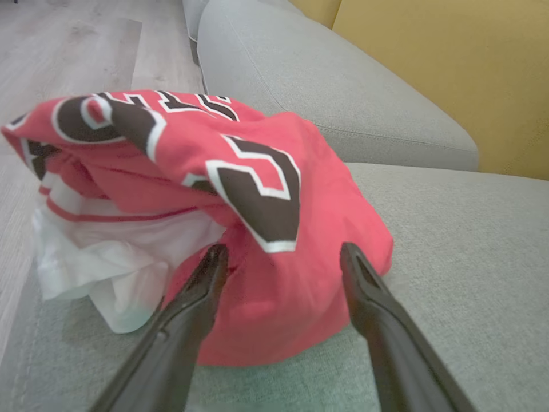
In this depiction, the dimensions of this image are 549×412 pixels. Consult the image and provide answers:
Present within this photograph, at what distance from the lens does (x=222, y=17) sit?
3.315 ft

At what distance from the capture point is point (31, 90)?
3.120 feet

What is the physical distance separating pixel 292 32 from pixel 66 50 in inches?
41.24

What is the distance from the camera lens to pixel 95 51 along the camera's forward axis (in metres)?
1.319

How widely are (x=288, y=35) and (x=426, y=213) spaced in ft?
2.445

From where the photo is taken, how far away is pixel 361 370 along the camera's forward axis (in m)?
0.169

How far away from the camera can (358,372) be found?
0.168 metres

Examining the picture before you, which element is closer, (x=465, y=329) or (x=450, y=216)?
(x=465, y=329)

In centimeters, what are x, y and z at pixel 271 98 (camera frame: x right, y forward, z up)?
(-0.5, 53.5, 20.1)

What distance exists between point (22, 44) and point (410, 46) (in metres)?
1.547

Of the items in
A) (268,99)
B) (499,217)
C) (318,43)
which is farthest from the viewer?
(318,43)

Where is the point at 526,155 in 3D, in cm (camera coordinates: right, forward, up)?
(59.9, 65.2, 11.9)

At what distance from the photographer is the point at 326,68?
2.240 ft

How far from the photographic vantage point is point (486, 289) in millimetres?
251

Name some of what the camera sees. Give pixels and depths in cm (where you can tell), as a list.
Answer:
- grey-green seat [486, 257]: 28.8 cm
- yellow back cushion [486, 75]: 70.5 cm
- red jersey [257, 189]

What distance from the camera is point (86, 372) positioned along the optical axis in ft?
0.504

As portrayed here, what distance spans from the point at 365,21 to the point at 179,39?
3.816 feet

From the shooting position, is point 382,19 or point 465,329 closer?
point 465,329
